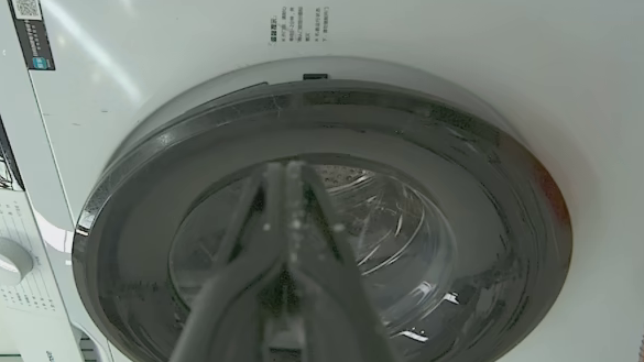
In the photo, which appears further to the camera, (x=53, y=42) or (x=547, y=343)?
(x=547, y=343)

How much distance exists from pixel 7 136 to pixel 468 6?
17.20 inches

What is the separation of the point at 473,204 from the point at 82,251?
1.218 ft

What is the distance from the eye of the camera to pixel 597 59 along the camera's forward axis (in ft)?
1.61

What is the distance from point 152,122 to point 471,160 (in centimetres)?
27.8

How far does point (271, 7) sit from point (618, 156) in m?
0.38

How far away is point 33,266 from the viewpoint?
23.94 inches

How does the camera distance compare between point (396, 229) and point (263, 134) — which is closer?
point (263, 134)

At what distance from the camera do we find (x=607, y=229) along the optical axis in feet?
2.05

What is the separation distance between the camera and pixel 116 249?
51.4cm

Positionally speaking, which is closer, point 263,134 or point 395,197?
point 263,134

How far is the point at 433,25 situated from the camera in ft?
1.49

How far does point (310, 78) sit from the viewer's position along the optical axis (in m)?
0.43

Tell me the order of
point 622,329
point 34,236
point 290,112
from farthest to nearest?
point 622,329 > point 34,236 > point 290,112

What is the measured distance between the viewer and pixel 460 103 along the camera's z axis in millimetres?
445

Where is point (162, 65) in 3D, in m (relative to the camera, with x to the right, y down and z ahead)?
(-0.136, -0.099, 0.448)

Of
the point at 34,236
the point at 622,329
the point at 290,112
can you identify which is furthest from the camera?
the point at 622,329

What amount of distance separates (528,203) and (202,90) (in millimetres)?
308

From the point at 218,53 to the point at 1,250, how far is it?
34.9cm

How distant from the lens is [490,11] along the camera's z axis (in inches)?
17.81

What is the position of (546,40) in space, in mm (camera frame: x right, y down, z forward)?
(191, -122, 473)

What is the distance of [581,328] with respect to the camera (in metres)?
0.74

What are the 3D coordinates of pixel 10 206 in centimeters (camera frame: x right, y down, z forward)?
(-33.3, 2.7, 55.4)
